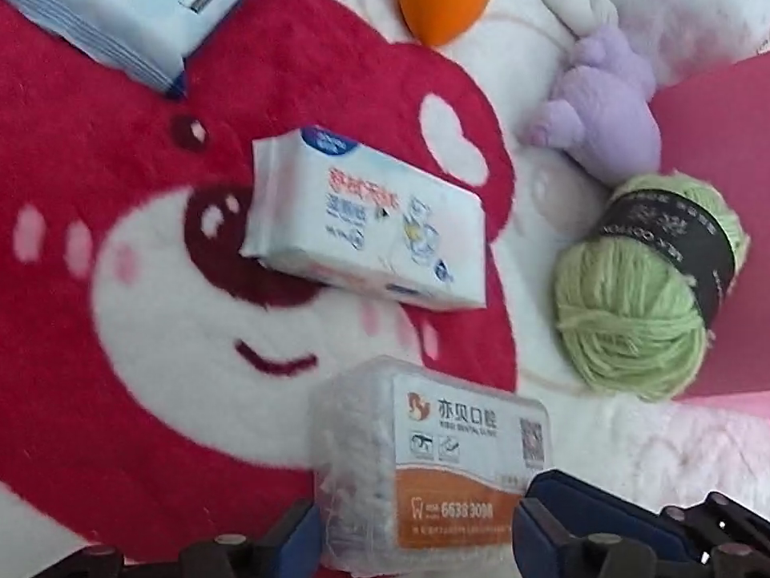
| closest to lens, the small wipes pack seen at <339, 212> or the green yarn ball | small wipes pack |
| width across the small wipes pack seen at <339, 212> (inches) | 2 |
